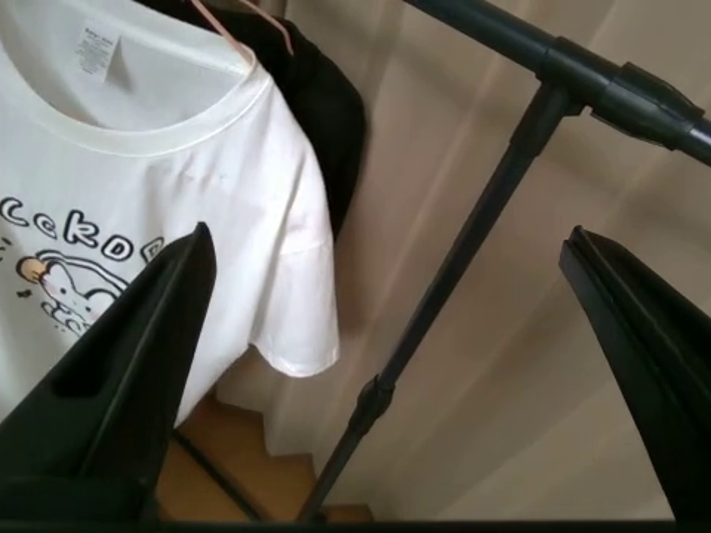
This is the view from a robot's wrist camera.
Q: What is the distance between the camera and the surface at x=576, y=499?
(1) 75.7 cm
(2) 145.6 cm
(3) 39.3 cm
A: (1)
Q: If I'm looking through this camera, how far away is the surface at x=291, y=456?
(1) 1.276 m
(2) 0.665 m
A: (1)
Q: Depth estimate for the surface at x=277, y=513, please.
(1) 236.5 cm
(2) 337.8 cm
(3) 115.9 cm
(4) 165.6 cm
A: (3)
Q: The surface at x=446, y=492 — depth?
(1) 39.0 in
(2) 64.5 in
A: (1)
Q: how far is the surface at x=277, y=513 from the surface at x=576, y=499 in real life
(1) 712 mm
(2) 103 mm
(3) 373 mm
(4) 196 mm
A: (1)
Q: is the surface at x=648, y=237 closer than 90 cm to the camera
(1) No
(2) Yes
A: (2)
